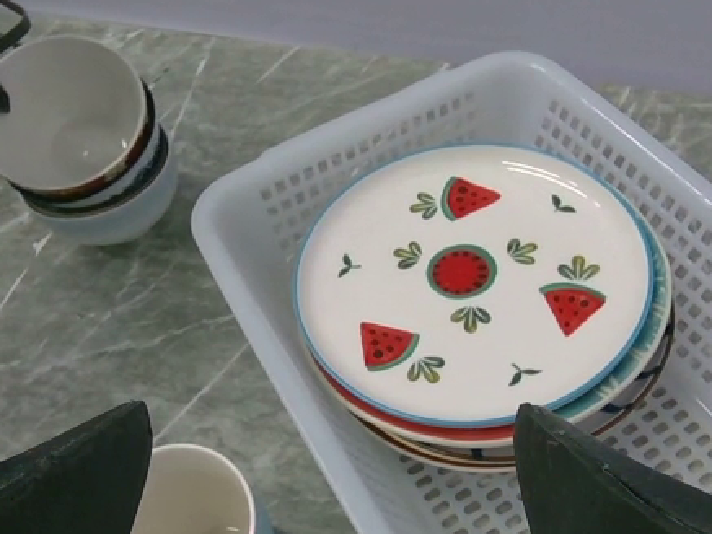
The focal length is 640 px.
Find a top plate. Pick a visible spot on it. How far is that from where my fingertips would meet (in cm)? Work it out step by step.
Where the fingertips would meet: pixel (327, 419), depth ≈ 14.9 cm
Top plate: pixel (474, 282), depth ≈ 38.1 cm
Ahead = object depth − fingertip depth = 38.1 − 14.9 = 23.2 cm
Right of the fingertips ≈ 7.9 cm
Down from the fingertips ≈ -5.3 cm
Total distance = √(ahead² + right² + down²) = √(23.2² + 7.9² + (-5.3)²) = 25.1 cm
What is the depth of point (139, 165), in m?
0.440
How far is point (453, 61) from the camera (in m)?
0.598
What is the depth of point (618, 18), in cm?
51.8
